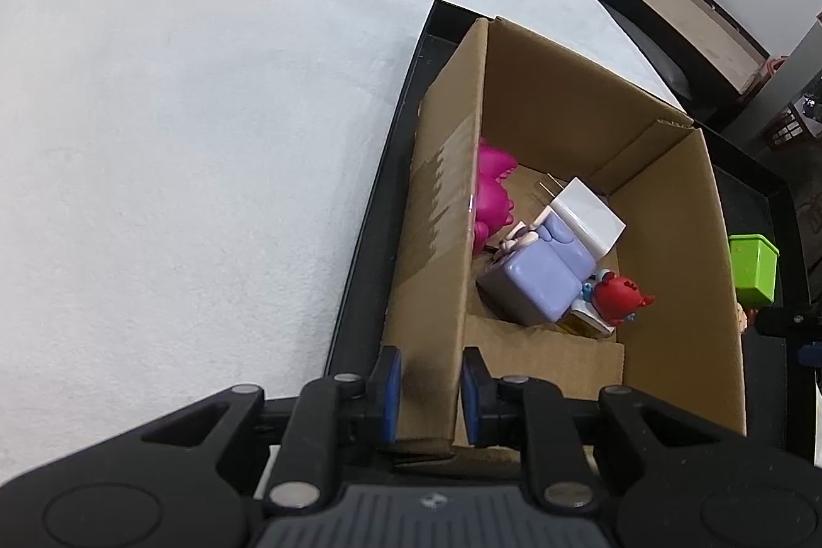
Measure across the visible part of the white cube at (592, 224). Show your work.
Physical span ≈ 4.6 cm
Endpoints: (560, 192), (613, 246)
Span in pixels = √((613 - 560)² + (246 - 192)²) = 76 px
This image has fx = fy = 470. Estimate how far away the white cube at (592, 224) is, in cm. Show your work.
Depth = focal length × physical span / span in pixels = 470 × 4.6 / 76 = 28.4 cm
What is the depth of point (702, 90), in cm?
51.2
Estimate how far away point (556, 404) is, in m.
0.088
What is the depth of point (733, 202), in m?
0.391
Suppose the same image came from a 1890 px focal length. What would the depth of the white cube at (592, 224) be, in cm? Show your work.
Depth = focal length × physical span / span in pixels = 1890 × 4.6 / 76 = 114.4 cm
